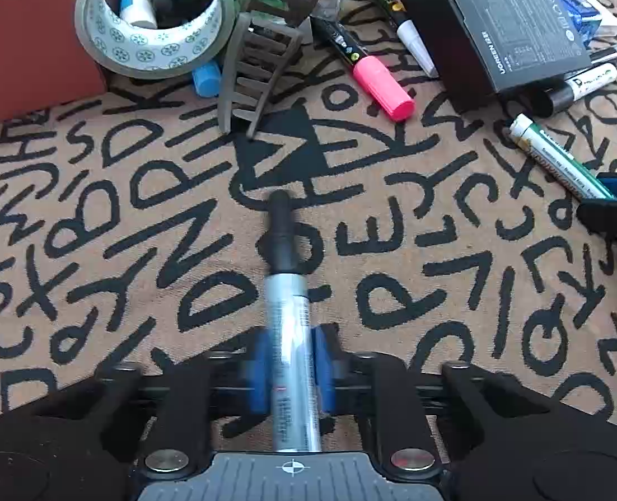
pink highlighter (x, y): (379, 83)
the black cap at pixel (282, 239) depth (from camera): 180 mm
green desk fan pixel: Green desk fan not found
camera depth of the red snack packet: No red snack packet visible
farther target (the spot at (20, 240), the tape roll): The tape roll
